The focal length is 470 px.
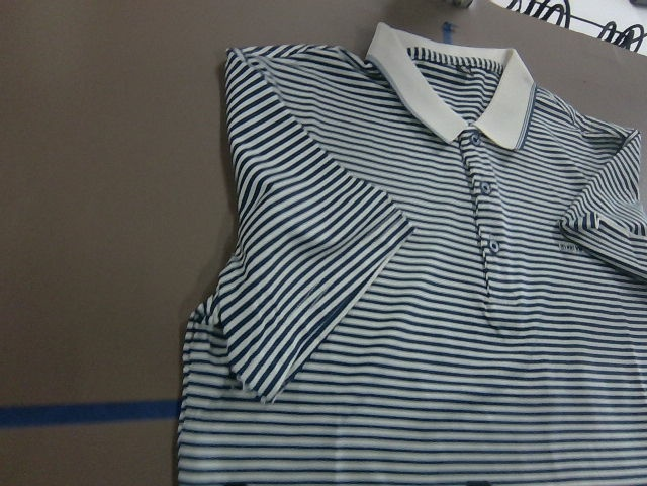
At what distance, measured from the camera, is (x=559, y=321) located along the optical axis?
368mm

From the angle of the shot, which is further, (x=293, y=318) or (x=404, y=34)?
(x=404, y=34)

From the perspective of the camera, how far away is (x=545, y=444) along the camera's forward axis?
319mm

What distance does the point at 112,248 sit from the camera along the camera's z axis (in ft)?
0.86

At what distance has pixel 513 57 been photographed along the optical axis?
1.501 ft

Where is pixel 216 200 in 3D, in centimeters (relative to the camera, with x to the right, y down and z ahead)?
(-6.8, -2.8, 29.9)

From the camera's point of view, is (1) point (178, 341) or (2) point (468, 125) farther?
(2) point (468, 125)

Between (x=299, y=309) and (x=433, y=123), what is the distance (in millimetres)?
204

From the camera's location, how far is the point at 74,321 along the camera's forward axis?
9.49 inches

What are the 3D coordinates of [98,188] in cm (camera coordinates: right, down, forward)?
(-13.0, -3.3, 27.1)

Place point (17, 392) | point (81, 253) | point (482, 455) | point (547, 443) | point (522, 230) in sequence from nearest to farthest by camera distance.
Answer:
point (17, 392)
point (81, 253)
point (482, 455)
point (547, 443)
point (522, 230)

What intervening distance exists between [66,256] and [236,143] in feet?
0.41

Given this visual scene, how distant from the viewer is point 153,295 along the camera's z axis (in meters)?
0.26

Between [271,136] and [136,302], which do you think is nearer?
[136,302]

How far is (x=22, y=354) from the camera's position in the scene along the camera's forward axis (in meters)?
0.23

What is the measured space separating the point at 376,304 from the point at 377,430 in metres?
0.08

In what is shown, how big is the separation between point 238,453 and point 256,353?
5.1cm

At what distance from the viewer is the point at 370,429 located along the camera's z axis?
27.9 centimetres

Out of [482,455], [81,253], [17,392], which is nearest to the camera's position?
[17,392]

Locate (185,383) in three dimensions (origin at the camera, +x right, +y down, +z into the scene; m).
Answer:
(-0.073, 0.073, 0.250)

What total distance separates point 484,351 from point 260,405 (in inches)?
6.49

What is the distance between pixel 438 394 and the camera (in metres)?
0.30

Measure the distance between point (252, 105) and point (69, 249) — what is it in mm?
149
